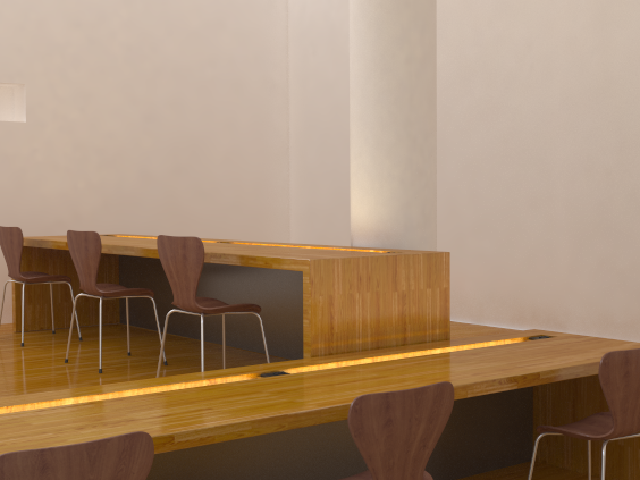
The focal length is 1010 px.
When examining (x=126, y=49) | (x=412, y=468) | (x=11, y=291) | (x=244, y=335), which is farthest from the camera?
(x=126, y=49)

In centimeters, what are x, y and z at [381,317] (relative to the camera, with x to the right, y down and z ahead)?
(25, 32, 413)

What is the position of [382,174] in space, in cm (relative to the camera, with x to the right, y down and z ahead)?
(30, -31, 479)

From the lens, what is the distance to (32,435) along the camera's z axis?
104 inches

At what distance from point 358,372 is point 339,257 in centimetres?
64

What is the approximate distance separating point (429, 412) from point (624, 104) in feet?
11.3

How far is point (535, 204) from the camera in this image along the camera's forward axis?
6.25 meters

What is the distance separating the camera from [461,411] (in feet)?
14.3

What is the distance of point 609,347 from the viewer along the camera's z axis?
161 inches

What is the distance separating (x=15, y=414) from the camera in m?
2.90

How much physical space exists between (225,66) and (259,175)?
0.91m

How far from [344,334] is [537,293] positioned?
2576mm

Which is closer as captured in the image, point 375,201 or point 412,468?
point 412,468

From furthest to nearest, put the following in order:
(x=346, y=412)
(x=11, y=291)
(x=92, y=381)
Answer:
1. (x=11, y=291)
2. (x=92, y=381)
3. (x=346, y=412)

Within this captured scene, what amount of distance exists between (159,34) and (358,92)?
10.3ft

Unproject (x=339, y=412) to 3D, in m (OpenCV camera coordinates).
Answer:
(0.06, 0.52, 3.00)

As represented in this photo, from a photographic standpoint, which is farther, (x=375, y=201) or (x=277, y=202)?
(x=277, y=202)

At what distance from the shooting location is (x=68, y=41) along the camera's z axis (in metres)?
7.11

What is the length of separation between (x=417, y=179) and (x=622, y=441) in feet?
4.95

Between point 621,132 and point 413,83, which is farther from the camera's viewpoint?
point 621,132

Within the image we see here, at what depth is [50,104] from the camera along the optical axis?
705cm

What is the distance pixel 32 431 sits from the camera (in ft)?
8.80

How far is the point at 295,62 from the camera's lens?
820 cm
